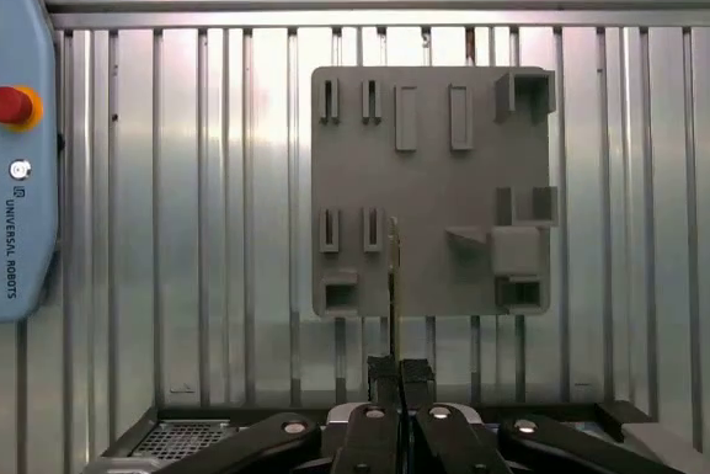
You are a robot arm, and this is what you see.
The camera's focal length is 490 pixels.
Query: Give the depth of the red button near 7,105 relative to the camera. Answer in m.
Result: Around 0.374 metres.
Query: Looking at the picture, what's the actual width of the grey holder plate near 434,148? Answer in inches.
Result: About 7.9 inches across.
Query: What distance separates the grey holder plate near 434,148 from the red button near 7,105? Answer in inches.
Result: Approximately 13.5 inches.
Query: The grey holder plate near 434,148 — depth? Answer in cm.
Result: 42.5 centimetres.
